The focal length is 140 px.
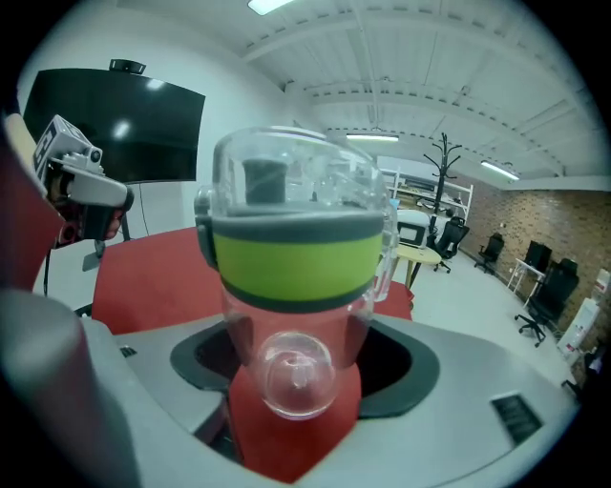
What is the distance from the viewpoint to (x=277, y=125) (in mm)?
1938

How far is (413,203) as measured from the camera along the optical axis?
3000 millimetres

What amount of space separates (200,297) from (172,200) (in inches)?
55.18

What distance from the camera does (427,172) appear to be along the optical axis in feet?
10.613

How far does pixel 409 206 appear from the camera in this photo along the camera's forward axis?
9.972ft

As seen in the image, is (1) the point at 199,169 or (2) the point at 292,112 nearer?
(1) the point at 199,169

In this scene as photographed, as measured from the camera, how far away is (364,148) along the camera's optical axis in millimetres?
3812

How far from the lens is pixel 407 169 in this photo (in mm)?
3552

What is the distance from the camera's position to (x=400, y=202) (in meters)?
3.117

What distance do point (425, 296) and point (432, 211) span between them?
8.248ft

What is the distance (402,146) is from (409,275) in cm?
418.6

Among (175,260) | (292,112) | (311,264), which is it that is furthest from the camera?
(292,112)

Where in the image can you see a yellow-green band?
[296, 256]

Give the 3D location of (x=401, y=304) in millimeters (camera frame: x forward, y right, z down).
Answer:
(330, 269, 169)

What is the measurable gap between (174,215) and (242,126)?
4.403 ft

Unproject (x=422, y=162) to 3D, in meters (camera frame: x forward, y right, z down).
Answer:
(3.224, 3.563, -2.389)

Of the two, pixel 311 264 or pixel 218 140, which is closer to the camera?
pixel 311 264

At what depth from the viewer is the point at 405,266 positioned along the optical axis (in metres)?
2.143
